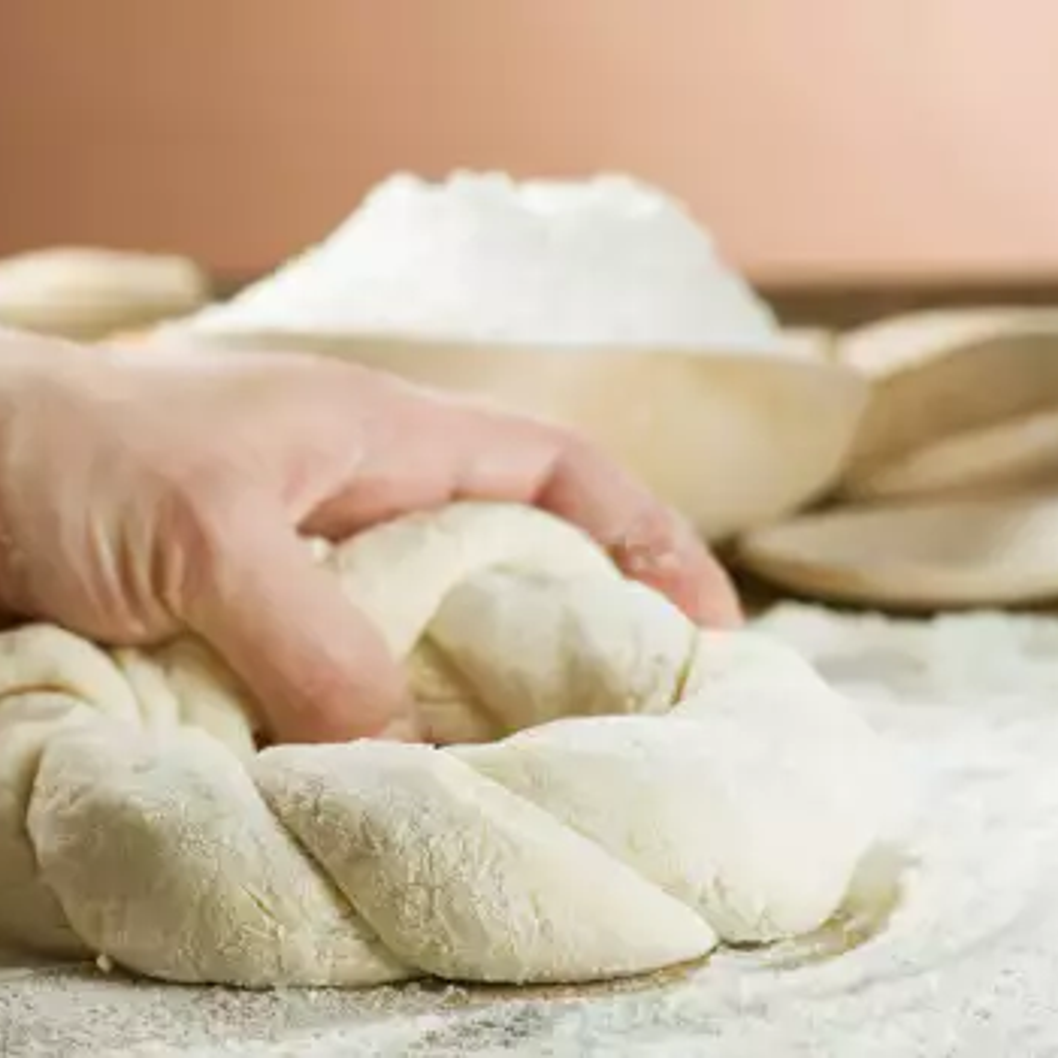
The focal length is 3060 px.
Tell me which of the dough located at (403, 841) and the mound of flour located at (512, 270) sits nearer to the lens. The dough.
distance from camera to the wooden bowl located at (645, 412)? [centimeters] 95.7 cm.
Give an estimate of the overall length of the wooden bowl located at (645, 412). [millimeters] 216 mm.
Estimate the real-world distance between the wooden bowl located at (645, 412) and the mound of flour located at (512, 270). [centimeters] 6.2 cm.
